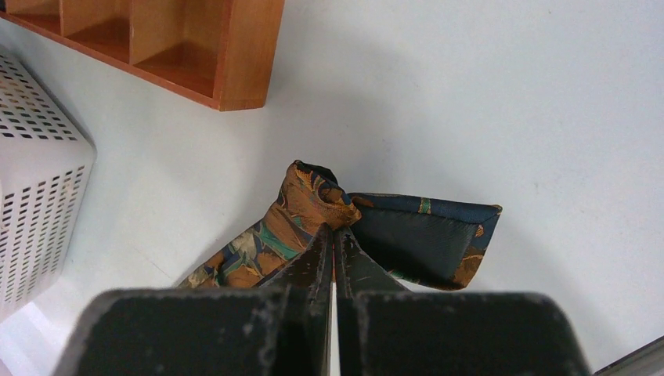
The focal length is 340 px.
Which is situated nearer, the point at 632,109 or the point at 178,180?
the point at 632,109

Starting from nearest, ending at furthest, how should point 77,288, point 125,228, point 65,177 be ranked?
point 65,177 → point 125,228 → point 77,288

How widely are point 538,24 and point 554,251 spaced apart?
0.123 metres

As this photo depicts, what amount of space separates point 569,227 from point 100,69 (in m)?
0.423

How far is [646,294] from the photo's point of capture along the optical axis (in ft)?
0.581

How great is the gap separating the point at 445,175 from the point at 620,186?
0.286 feet

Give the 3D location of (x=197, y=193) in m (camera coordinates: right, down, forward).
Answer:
(-0.130, 0.005, 0.317)

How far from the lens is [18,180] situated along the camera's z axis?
11.65 inches

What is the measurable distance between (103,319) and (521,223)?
21.0cm

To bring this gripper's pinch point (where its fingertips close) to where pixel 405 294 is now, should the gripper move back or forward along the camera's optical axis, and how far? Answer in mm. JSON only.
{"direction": "back", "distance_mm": 116}

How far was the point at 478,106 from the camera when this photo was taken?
0.191 m

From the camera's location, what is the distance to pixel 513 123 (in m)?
0.185

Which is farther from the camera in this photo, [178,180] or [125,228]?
[125,228]

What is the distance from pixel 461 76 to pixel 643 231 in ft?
0.404

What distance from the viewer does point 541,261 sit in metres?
0.196

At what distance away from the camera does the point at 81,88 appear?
1.182 feet

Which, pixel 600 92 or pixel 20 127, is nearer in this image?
pixel 600 92

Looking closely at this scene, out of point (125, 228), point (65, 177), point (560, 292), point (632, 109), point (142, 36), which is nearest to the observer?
point (632, 109)

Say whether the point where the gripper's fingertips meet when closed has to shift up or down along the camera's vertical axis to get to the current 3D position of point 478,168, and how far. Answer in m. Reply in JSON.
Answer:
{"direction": "up", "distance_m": 0.030}

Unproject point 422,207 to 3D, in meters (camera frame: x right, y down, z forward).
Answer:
(0.037, 0.008, 0.143)

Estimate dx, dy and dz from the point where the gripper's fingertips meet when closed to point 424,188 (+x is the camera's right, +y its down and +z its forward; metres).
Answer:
(0.058, -0.018, 0.068)

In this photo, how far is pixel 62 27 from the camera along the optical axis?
0.880 ft

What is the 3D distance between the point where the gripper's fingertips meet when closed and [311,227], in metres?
0.015

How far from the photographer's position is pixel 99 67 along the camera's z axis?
0.338 metres

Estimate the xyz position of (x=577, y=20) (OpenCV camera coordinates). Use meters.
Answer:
(0.118, -0.082, 0.162)

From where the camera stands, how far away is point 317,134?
24.3cm

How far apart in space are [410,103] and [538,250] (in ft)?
0.376
